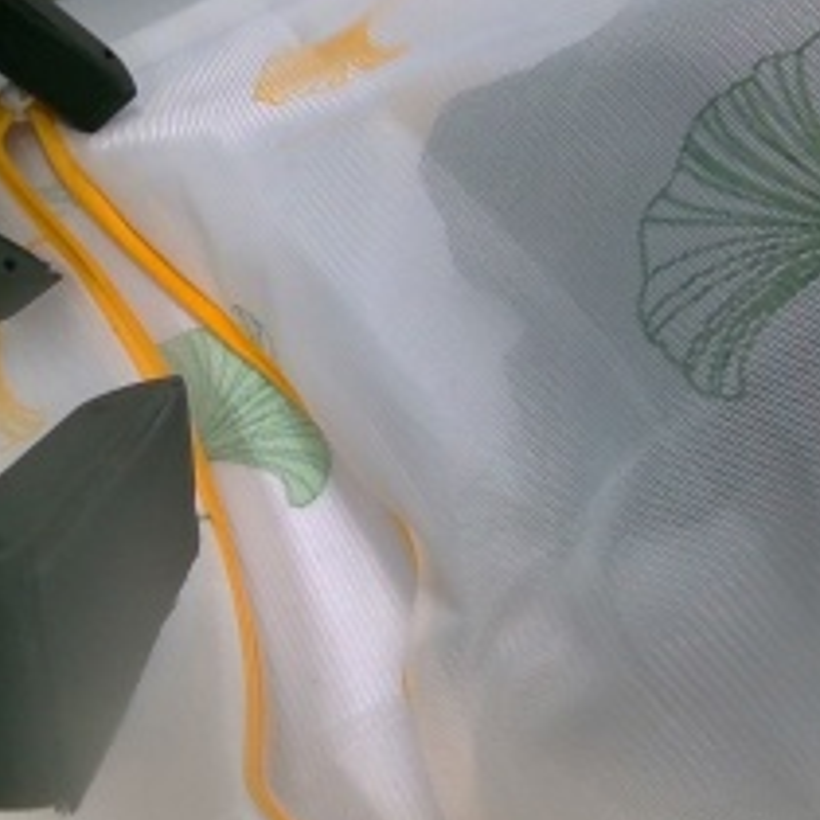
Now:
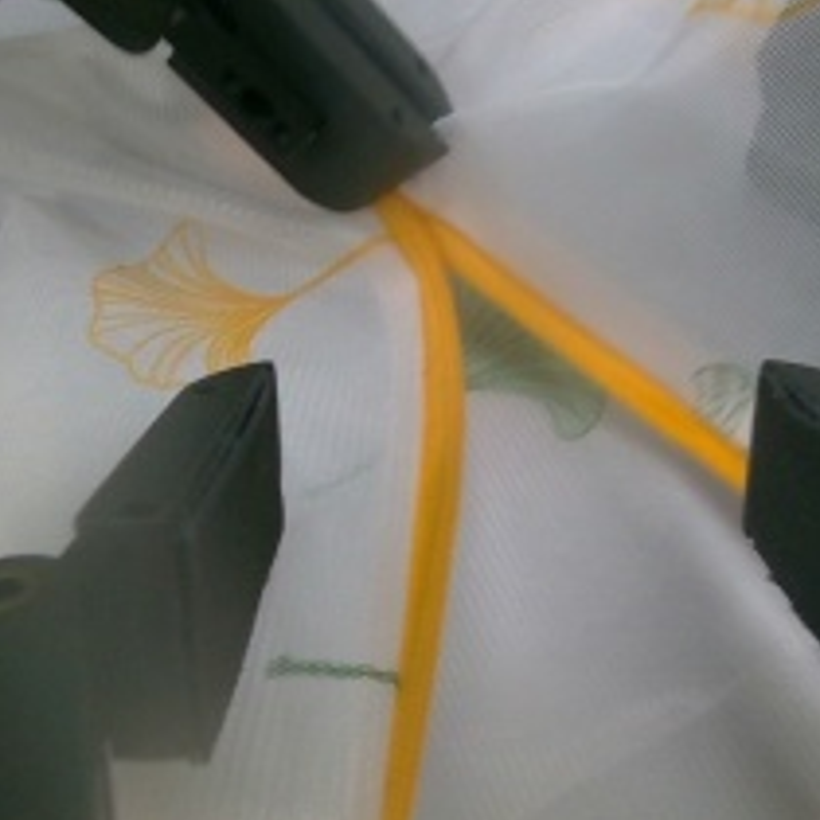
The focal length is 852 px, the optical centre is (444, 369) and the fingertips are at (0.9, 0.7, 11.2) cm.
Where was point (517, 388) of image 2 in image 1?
[249, 458]
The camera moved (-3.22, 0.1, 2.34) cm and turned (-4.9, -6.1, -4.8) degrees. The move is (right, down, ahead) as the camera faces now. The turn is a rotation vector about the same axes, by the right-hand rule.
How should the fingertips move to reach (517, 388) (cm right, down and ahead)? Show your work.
Same point in image 1: (249, 458)
Lens distortion: small
Corrected for the turn = (249, 458) rotated by (4.9, 6.1, 4.8) degrees = (340, 371)
Parallax in x = 340 - 517 = -177 px
Pixels from centre = 340 - 444 = -104 px
Depth = (focal length * move right - pixels from centre * move ahead) / parallax = (852 * (-3.22) - (-104) * 2.34) / (-177) = (-2743.44 - (-243.36)) / (-177) = -2500.08 / (-177) = 14.1 cm
Right of the camera = (x - centre x) * depth / focal length = (517 - 444) * 14.1 / 852 = 1.2 cm
Down from the camera = (y - centre y) * depth / focal length = (388 - 369) * 14.1 / 852 = 0.3 cm
From the fingertips = (right, down, depth) - fingertips = (1.2, 0.3, 14.1) - (0.9, 0.7, 11.2) = (0.3, -0.4, 2.9) cm
Would closing now pinch that exact spot? no
